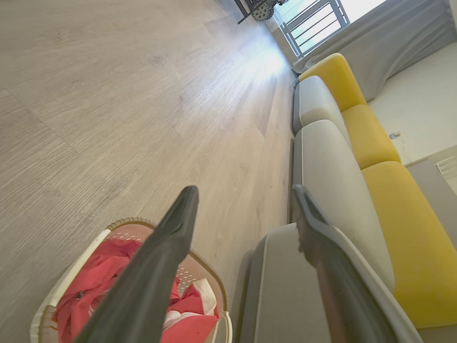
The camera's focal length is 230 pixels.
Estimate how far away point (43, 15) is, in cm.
58.1
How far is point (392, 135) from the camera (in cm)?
254.2
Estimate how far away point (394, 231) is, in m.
1.42
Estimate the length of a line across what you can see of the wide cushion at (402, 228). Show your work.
Physical size ≈ 116.0 cm
Edges: (370, 166), (452, 324)
Size in pixels = √((452 − 370)² + (324 − 166)²) = 178 px
